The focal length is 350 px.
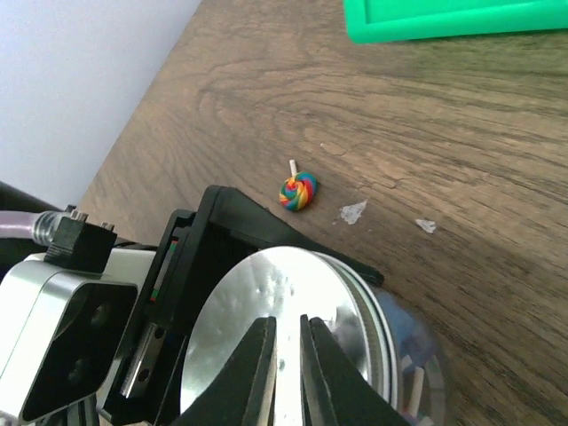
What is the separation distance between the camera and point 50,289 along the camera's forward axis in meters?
0.101

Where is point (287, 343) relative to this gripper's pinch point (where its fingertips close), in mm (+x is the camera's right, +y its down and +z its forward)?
(0, 5, 11)

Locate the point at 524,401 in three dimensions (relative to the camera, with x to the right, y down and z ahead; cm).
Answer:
(8.0, 6.2, 11.3)

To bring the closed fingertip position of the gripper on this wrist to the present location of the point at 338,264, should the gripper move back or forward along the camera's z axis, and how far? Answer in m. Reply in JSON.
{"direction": "forward", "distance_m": 0.018}

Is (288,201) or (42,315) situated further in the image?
(288,201)

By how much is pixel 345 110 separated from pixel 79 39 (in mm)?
514

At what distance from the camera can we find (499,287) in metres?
0.130

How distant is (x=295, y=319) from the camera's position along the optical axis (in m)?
0.107

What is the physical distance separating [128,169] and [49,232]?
1.270 ft

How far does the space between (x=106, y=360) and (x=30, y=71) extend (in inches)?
22.53

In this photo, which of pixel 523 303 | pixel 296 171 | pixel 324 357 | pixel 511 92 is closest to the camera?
pixel 324 357

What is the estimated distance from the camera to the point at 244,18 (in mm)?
401

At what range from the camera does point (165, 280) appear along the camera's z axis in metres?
0.160

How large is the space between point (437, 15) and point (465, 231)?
99mm

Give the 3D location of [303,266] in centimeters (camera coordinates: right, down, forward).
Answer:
(0.7, 1.7, 11.2)

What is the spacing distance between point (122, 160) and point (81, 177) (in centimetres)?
16.5

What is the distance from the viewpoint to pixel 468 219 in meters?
0.147

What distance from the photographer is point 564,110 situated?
0.453ft

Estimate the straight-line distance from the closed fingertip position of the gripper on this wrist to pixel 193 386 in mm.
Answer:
56

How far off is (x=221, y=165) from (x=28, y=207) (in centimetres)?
15.7

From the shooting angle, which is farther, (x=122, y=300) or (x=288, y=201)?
(x=288, y=201)

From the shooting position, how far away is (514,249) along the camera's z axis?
0.131 meters

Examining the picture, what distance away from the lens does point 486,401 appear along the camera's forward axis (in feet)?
0.393

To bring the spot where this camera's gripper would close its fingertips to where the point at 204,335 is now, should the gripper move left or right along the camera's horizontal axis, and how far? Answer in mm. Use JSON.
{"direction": "left", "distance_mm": 31}

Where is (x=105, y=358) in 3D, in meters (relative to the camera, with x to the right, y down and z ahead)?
(-0.064, 0.053, 0.125)

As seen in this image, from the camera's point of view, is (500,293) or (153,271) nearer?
(500,293)

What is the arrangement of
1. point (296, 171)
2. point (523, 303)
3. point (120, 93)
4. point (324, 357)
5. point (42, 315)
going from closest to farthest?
1. point (324, 357)
2. point (42, 315)
3. point (523, 303)
4. point (296, 171)
5. point (120, 93)
